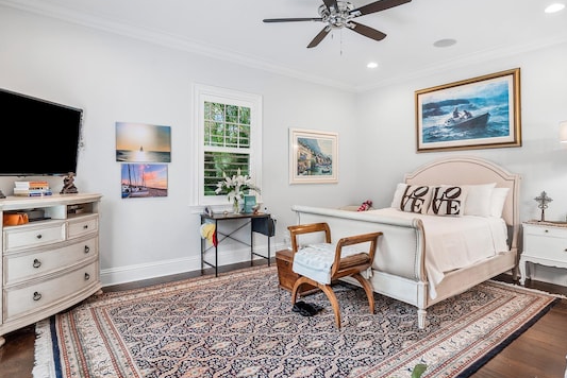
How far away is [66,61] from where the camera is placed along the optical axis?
3.38 m

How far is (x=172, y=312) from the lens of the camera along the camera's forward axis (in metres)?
2.95

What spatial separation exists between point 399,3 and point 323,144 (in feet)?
10.6

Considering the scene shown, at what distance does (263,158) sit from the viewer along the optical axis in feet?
15.9

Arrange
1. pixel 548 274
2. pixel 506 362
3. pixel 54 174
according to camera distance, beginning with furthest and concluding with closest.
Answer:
pixel 548 274
pixel 54 174
pixel 506 362

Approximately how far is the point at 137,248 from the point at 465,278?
341 centimetres

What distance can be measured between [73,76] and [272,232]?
2.74 meters

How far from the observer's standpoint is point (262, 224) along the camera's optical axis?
4.42m

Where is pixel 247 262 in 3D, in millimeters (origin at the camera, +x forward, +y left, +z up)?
(4567, 480, -992)

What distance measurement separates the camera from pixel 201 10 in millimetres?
3254

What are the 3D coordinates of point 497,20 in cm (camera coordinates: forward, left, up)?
(333, -224, 176)

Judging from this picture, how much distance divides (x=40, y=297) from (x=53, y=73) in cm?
211

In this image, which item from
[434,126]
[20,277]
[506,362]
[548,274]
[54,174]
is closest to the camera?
[506,362]

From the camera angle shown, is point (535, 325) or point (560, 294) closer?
point (535, 325)

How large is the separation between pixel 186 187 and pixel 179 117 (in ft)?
2.82

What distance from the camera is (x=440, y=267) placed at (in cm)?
276

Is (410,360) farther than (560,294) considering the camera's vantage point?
No

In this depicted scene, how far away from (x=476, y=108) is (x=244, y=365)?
4225 millimetres

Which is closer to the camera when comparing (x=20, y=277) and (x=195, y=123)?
(x=20, y=277)

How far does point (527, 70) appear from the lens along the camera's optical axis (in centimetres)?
389

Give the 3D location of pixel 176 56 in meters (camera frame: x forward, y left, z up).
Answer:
(4.03, 1.29, 1.60)

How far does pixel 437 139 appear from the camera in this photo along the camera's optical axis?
4.80 m

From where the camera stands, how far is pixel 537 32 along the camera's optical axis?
354 centimetres
